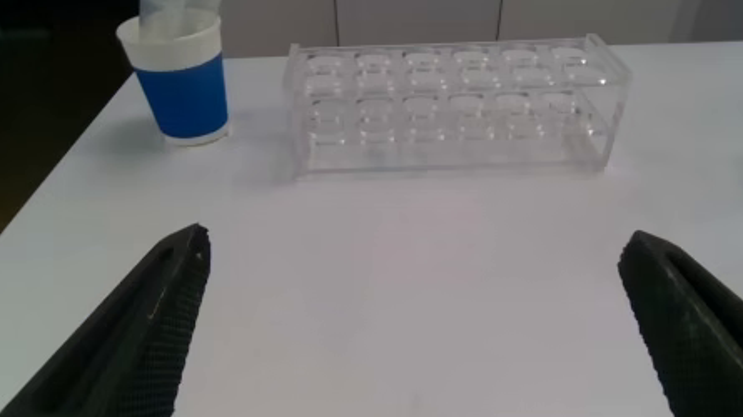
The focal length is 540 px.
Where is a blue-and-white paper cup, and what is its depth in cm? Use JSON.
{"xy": [176, 64], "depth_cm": 40.2}
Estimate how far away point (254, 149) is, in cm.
44.8
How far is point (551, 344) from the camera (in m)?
0.284
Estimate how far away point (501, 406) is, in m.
0.258
